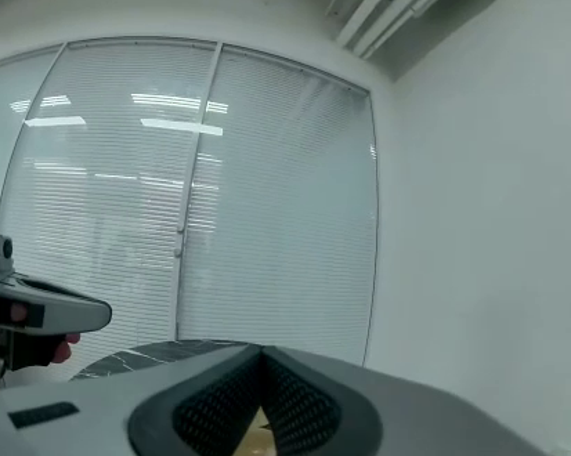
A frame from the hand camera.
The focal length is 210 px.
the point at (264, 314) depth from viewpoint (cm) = 94.1
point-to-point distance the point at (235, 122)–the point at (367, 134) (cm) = 84.1
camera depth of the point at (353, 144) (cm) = 125.5
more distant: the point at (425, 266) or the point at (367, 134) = point at (367, 134)
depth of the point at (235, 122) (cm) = 103.2
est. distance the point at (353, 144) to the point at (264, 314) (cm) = 111.2
